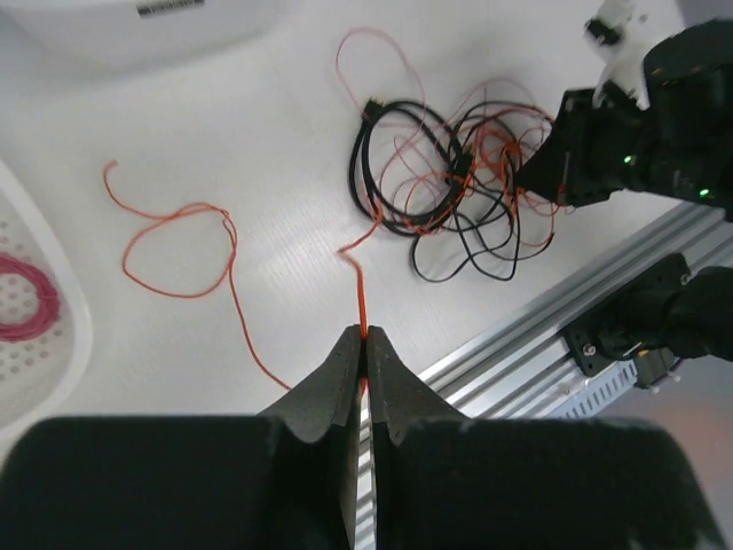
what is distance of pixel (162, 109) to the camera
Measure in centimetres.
About 40.0 cm.
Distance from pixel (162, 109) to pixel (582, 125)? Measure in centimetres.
About 36.3 cm.
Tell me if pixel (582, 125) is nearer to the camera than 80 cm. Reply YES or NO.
YES.
